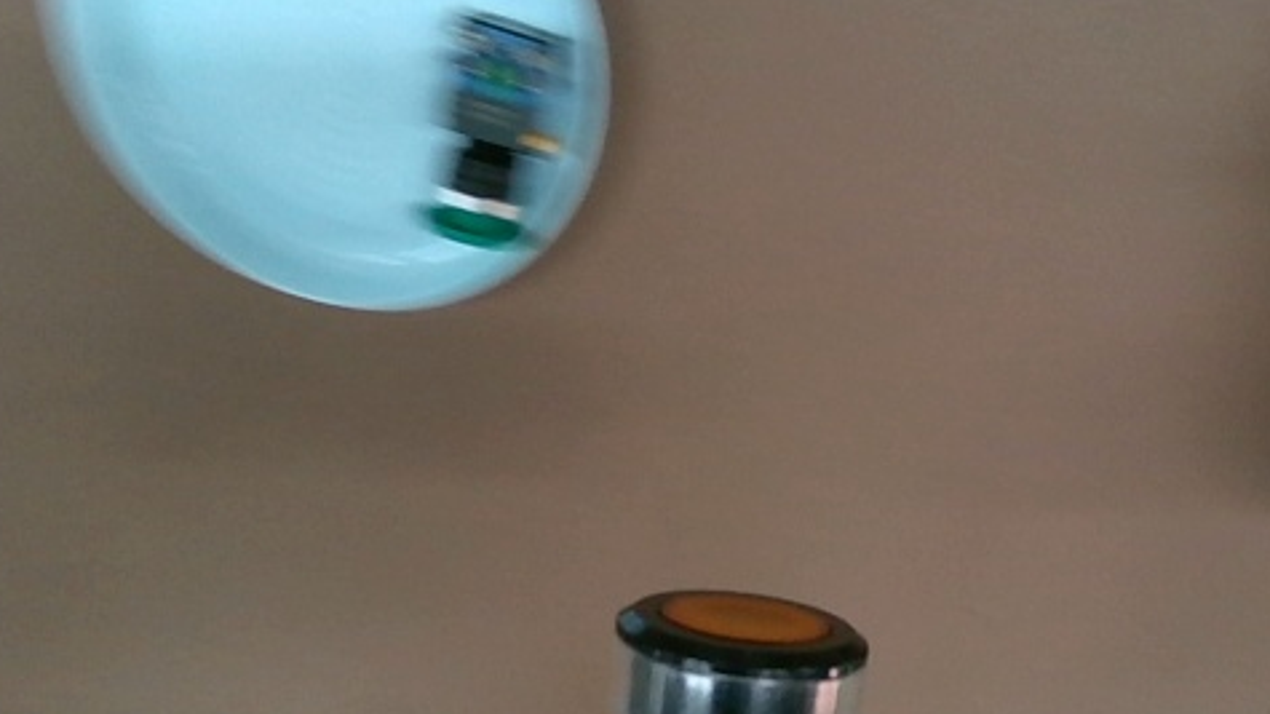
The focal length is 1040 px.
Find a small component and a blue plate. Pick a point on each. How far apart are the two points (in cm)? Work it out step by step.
Small component: pixel (493, 127), depth ≈ 36.1 cm
Blue plate: pixel (215, 22), depth ≈ 36.9 cm
Gap in the image plane ≈ 11.0 cm
Depth gap = 36.9 − 36.1 = 0.8 cm
Distance = √(gap in the image plane² + depth gap²) = √(11.0² + 0.8²) = 11.0 cm
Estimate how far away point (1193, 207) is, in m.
0.406
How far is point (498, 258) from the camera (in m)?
0.394
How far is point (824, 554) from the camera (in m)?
0.479
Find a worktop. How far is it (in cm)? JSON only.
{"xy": [1041, 260], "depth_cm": 41.5}
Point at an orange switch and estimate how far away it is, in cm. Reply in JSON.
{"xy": [736, 704], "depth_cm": 13.2}
